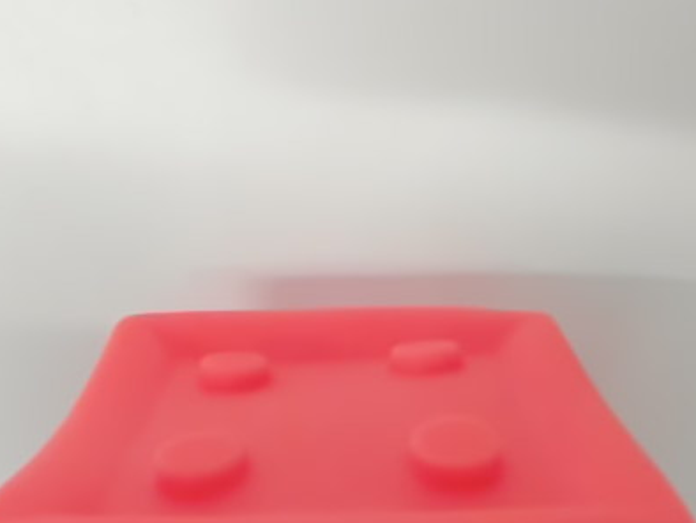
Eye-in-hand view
what's the real distance pixel column 320, row 258 to pixel column 423, row 356
Reply in plain English.
A straight line from pixel column 320, row 258 to pixel column 423, row 356 would be 36 mm long.
Can you tell how far pixel column 454, row 82 is from the camera? Reply in plain English.
Pixel column 454, row 82 is at a depth of 122 mm.
At what distance from the camera does pixel column 486, row 59 appear? Reply in plain English.
The distance from the camera to pixel column 486, row 59 is 121 mm.
